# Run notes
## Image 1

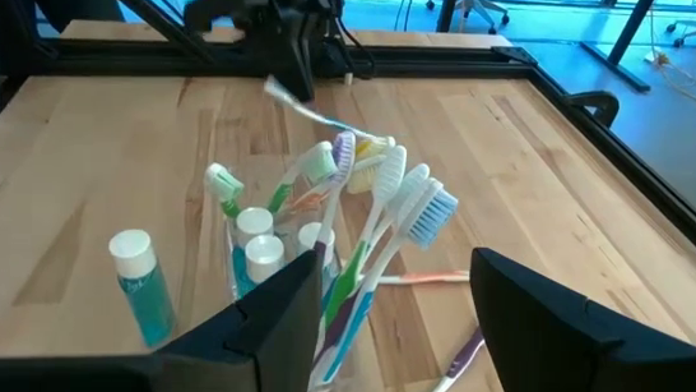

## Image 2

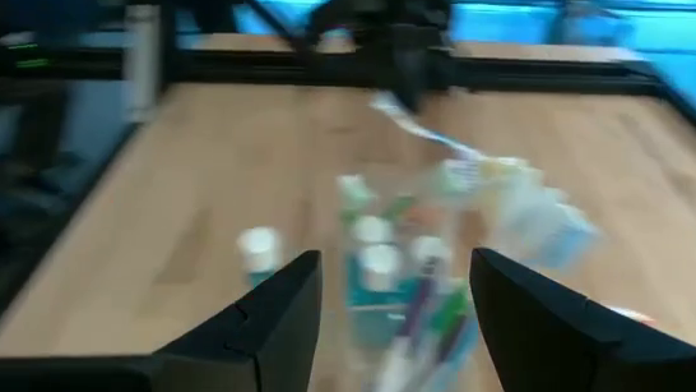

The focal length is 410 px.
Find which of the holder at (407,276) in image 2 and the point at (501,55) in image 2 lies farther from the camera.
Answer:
The point at (501,55) in image 2.
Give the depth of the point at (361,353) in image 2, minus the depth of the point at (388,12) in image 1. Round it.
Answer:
-2.84 m.
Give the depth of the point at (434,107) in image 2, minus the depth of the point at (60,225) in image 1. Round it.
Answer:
0.20 m.
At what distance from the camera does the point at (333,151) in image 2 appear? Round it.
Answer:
0.49 m.
